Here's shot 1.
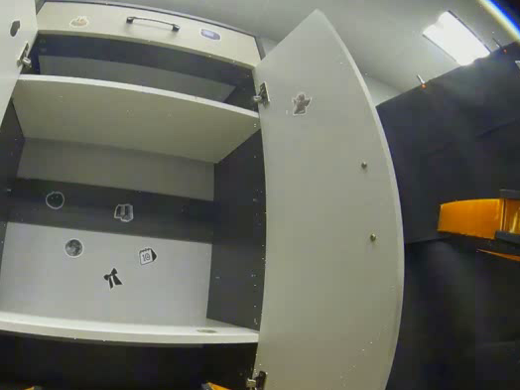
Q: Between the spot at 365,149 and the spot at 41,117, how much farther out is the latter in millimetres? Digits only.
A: 114
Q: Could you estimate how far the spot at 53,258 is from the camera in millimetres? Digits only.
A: 524
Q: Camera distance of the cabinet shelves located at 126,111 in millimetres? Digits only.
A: 531
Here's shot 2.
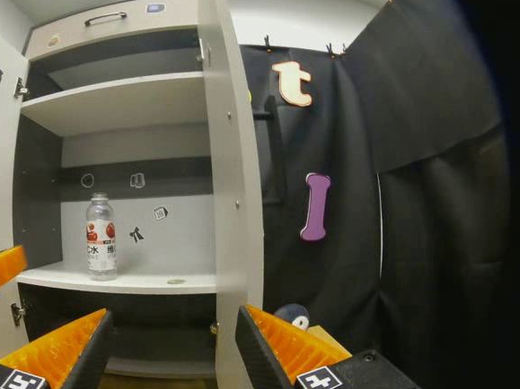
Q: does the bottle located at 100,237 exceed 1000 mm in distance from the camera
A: no
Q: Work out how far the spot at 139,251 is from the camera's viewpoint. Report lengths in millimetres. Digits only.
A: 722
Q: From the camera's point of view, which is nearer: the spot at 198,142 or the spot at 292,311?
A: spot at 292,311
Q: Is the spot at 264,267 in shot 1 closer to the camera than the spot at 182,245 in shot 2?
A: yes
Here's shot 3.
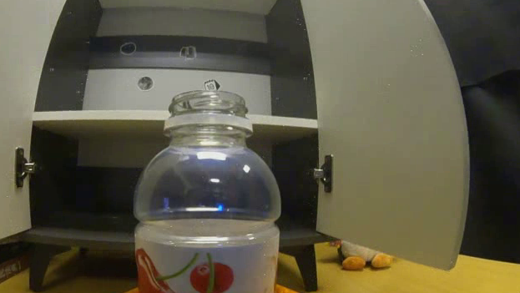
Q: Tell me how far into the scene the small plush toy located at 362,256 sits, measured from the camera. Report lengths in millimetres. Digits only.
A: 464
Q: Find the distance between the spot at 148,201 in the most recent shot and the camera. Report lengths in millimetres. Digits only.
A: 92
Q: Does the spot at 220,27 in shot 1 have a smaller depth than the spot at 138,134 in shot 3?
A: no
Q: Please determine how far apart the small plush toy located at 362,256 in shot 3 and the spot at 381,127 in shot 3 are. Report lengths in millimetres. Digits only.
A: 317
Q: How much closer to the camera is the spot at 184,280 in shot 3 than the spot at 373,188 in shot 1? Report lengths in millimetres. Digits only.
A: 284
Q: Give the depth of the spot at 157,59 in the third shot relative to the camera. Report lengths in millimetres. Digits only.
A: 595
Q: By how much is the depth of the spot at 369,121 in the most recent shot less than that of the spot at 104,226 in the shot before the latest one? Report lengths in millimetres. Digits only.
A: 219
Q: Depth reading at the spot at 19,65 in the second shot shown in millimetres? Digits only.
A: 424
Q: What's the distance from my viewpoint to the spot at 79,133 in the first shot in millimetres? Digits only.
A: 581
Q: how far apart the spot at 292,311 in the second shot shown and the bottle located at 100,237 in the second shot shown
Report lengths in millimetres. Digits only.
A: 476
